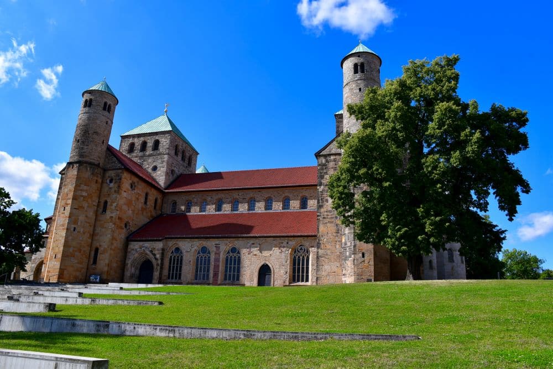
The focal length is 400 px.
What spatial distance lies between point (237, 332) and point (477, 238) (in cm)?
1875

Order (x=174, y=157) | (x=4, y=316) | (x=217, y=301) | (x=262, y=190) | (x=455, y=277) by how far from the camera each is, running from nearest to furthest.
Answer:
(x=4, y=316), (x=217, y=301), (x=455, y=277), (x=262, y=190), (x=174, y=157)

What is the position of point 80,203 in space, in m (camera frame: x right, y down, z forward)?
(-18.66, 1.79, 37.97)

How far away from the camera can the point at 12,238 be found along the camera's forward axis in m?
35.2

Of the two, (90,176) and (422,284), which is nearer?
(422,284)

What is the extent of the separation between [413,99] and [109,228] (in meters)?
29.5

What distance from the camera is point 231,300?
21453mm

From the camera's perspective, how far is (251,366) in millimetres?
8891

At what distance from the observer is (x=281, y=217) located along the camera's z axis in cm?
3972

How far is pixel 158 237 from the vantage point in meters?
39.2

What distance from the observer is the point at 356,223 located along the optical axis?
27781 mm

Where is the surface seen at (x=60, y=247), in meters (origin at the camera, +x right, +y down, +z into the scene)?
(-19.40, 5.61, 35.84)

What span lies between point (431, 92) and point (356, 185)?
7840 millimetres

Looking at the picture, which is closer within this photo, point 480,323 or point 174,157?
point 480,323

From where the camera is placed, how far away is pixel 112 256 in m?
37.8

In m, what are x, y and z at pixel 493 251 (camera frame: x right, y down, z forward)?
(16.15, 4.98, 29.69)

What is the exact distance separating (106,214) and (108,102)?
1207 cm

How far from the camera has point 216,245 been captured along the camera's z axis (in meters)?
37.7

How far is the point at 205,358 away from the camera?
31.5ft

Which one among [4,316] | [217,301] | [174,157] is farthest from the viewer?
[174,157]

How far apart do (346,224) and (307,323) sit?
14088 mm

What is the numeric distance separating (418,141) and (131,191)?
28563 millimetres

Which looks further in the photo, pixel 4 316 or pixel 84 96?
pixel 84 96
